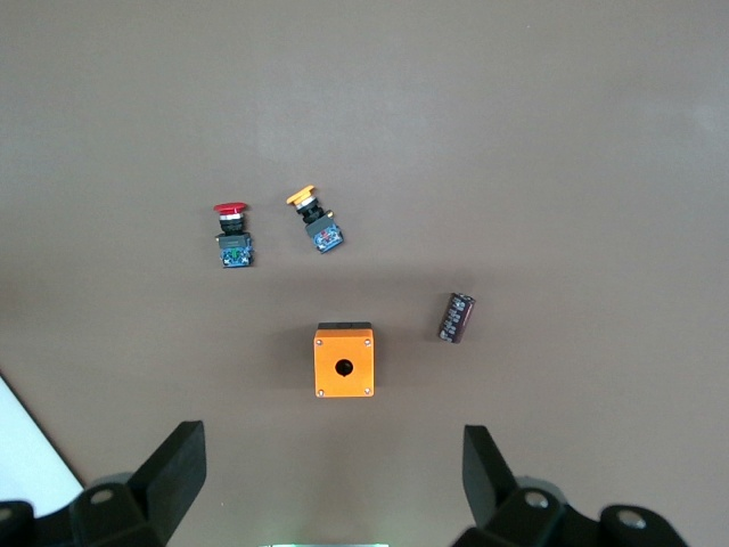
| the orange box at pixel (344, 361) distance from fingertips (m) | 0.39 |
